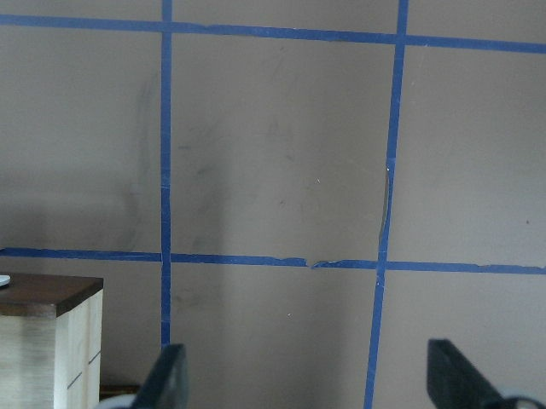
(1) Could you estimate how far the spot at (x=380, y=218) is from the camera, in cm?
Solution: 43.2 centimeters
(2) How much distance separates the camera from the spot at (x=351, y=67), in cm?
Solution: 40.6 centimeters
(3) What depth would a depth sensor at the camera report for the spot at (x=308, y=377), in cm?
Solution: 45.9 centimeters
